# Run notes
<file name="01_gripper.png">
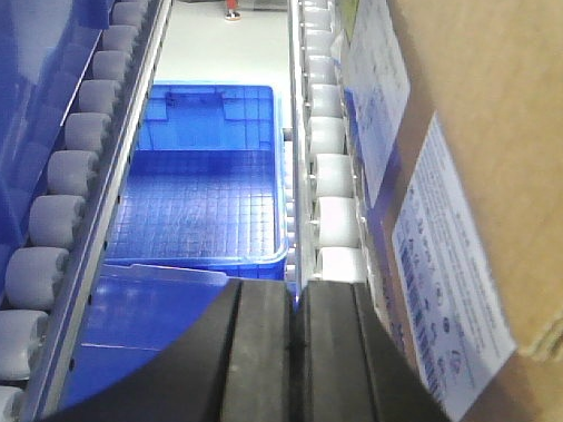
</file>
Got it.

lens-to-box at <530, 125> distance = 11.3 cm
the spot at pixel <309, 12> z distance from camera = 46.6 cm
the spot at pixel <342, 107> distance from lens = 36.5 cm
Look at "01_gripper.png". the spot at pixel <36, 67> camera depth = 28.1 cm
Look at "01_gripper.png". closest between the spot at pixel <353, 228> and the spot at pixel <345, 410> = The spot at pixel <345, 410>
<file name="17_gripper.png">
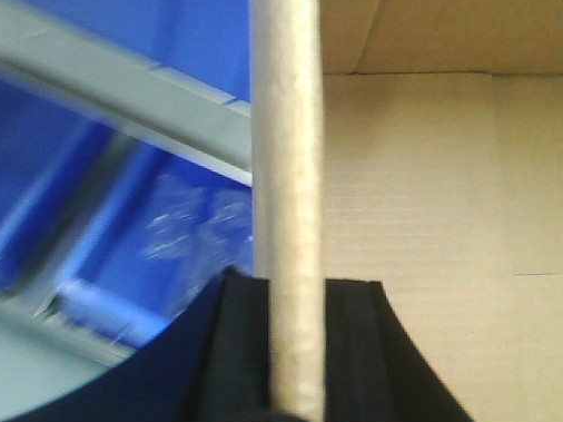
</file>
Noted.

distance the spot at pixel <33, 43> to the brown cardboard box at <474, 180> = 38.2 cm
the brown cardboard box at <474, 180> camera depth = 31.7 cm
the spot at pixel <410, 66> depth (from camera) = 30.3 cm
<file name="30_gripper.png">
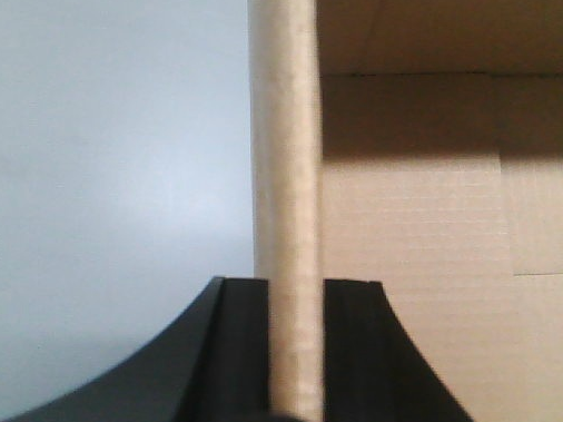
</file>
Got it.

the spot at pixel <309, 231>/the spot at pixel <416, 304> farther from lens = The spot at pixel <416, 304>
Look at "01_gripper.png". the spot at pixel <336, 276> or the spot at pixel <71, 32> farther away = The spot at pixel <71, 32>
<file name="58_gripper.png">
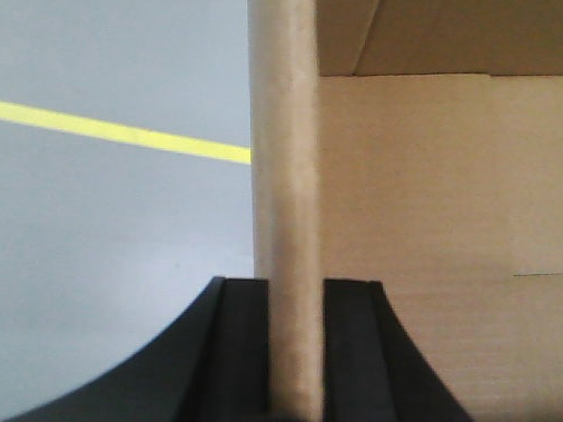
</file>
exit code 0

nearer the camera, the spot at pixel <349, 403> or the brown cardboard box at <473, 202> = The spot at pixel <349, 403>
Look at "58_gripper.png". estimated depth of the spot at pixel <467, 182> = 32.5 cm
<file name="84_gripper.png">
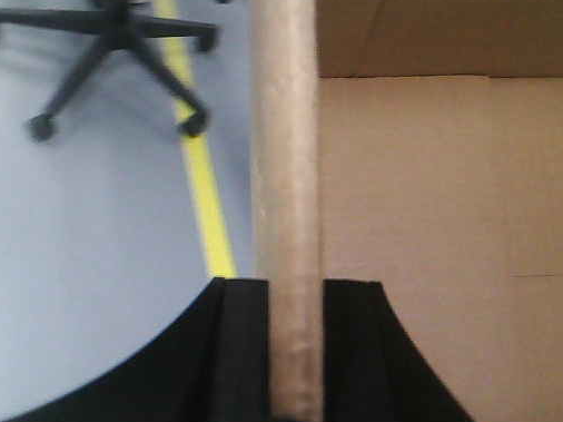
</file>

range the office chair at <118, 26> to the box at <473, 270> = 154.4 cm
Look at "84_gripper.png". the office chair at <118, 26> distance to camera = 161.8 cm
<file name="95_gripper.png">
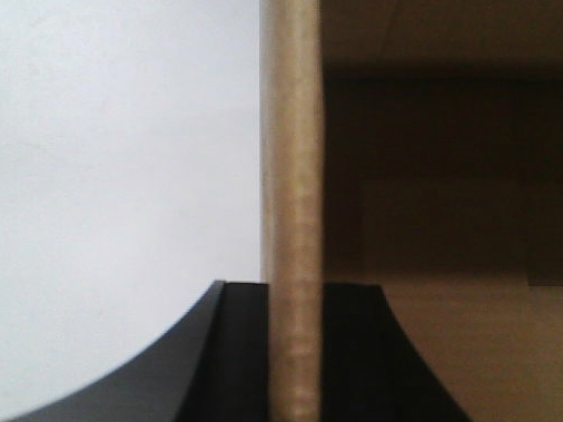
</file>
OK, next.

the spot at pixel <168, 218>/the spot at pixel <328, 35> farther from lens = The spot at pixel <168, 218>
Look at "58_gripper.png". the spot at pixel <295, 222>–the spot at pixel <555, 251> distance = 28.8 cm
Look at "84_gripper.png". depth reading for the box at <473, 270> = 31.1 cm
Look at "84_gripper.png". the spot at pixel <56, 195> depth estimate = 114.7 cm
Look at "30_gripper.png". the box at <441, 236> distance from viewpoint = 30.0 cm
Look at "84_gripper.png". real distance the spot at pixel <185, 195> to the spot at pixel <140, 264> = 27.9 cm
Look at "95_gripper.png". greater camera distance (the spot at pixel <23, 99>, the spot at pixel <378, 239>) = The spot at pixel <23, 99>
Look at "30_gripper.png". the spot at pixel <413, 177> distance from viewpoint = 30.5 cm
